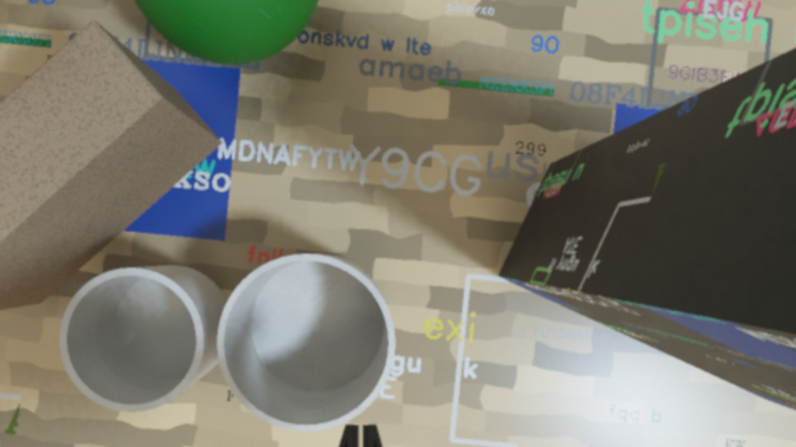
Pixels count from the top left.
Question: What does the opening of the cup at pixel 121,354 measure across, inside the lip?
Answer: approx. 1.8 inches

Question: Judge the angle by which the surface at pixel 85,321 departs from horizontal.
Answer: approx. 90 degrees

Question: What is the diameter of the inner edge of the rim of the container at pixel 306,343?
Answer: approx. 2.1 inches

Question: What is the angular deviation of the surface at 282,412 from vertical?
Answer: approx. 0 degrees

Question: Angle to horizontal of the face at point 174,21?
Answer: approx. 63 degrees

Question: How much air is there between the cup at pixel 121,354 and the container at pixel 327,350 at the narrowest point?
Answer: approx. 0.3 inches

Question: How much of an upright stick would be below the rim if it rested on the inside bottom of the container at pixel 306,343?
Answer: approx. 1.8 inches

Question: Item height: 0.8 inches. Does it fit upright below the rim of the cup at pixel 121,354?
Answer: yes

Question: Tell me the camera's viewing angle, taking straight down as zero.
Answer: approx. 4 degrees

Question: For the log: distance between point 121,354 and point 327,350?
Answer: approx. 3.3 inches

